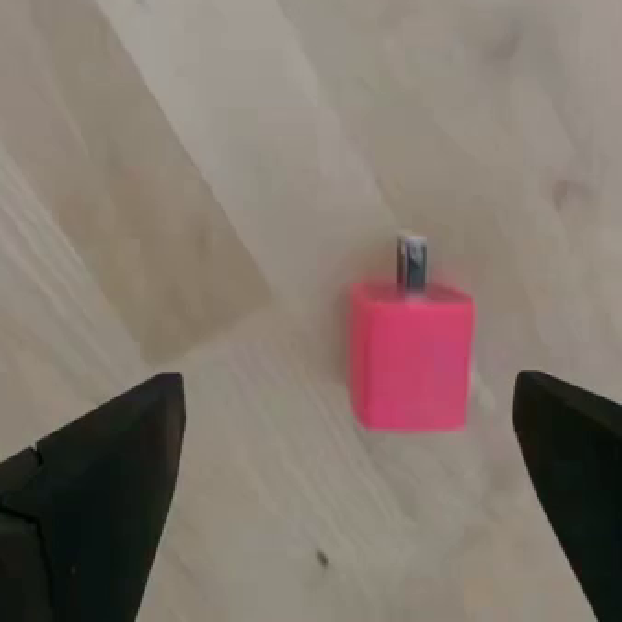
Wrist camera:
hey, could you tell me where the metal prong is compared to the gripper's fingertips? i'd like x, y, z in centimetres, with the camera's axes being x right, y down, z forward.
(2.6, -3.3, 7.1)
